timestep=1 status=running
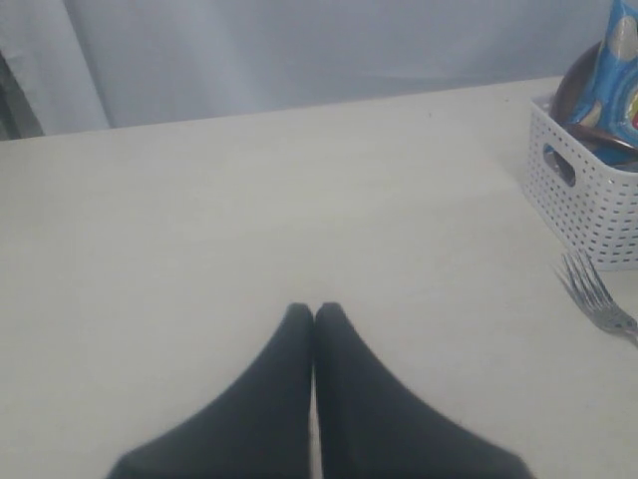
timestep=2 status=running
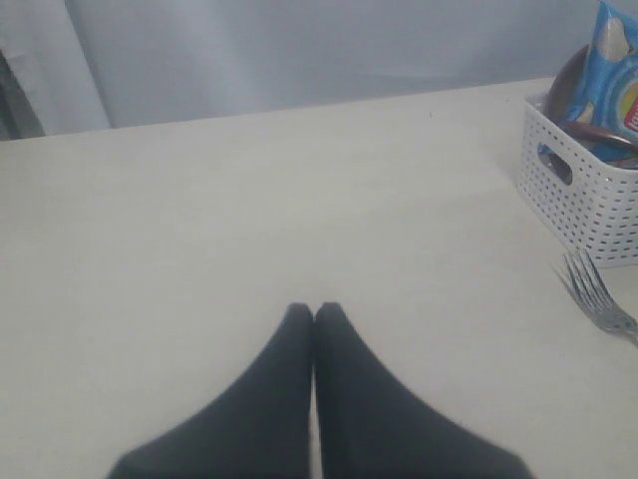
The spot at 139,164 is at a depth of 57 cm.
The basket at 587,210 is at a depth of 36 cm.
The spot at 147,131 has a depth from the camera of 64 cm.
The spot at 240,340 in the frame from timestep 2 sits 34 cm from the camera.
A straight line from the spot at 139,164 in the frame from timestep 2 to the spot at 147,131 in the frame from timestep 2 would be 9 cm long.
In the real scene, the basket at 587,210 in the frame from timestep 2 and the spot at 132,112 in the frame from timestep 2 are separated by 62 cm, point to point.
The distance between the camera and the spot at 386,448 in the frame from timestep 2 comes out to 6 cm.
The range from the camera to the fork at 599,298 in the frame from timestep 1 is 35 cm.
